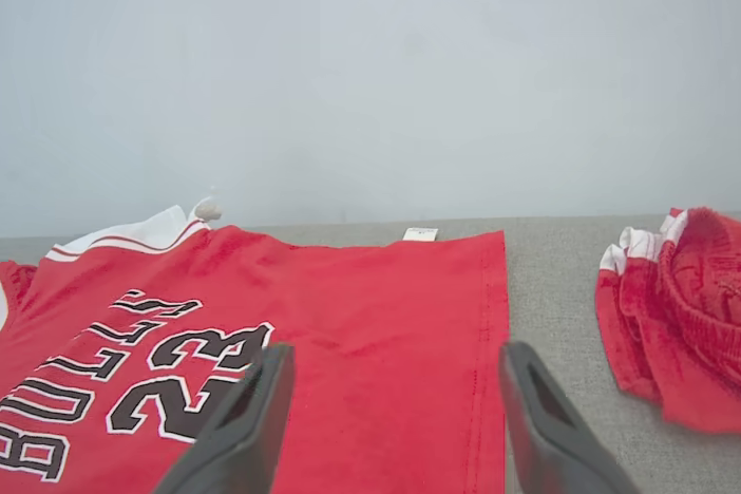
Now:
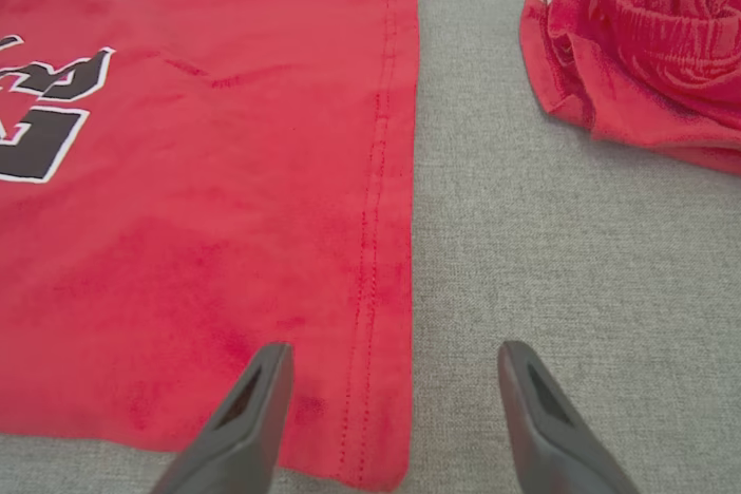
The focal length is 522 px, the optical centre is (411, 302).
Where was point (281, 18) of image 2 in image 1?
[397, 287]
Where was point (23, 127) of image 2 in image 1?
[204, 395]
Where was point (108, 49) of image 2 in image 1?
[268, 324]
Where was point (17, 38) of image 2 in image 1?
[198, 302]
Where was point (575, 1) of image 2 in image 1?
[643, 280]
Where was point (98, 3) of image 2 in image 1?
[261, 280]
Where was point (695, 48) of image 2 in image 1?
out of view
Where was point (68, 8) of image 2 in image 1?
[236, 278]
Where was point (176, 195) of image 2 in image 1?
[316, 466]
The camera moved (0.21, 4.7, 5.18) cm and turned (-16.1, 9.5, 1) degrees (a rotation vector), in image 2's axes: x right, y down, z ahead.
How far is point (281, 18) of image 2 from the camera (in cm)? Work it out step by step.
Match in image 1: (397, 287)
Lens distortion: small
With the camera's turn undone = (397, 287) rotated by (16.1, -9.5, -1) degrees = (304, 134)
Parallax in y = 134 − 18 = 116 px
Pixels from centre = 134 − 302 = -168 px
Depth = (focal length × move down − pixels from centre × move ahead) / parallax = (522 × 4.7 − (-168) × 5.18) / 116 = (2453.4 − (-870.24)) / 116 = 3323.64 / 116 = 28.7 cm
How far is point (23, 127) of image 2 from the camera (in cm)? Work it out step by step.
Match in image 1: (204, 395)
Lens distortion: too large to triangulate
Depth by eye ≈ 21.2 cm
